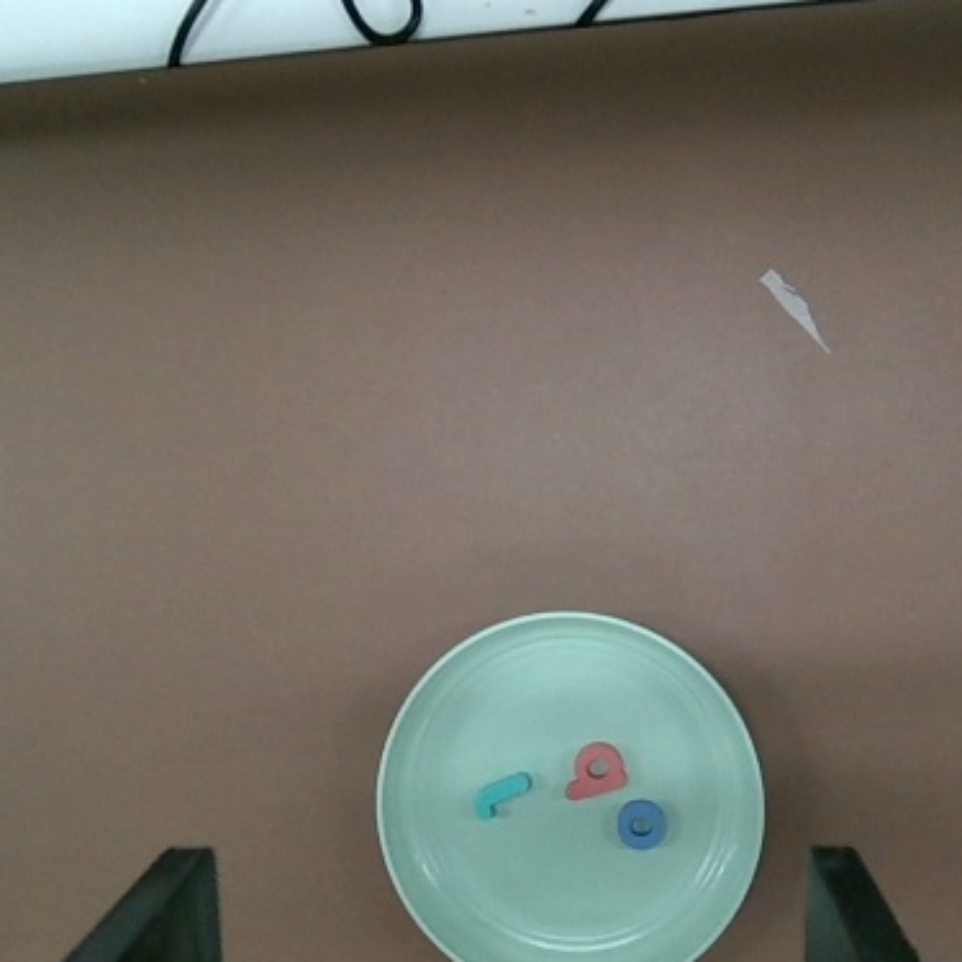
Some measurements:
> What is the Euclidean distance from the gripper fingertips to the green plate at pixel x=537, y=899? A rough figure will do. Spell it out.
fifteen inches
> The paper scrap — depth? A rough figure will do. Spell it out.
twenty-one inches
> Lateral shift needed to align the end effector with the paper scrap? A rough figure will do. Spell it out.
right by five inches
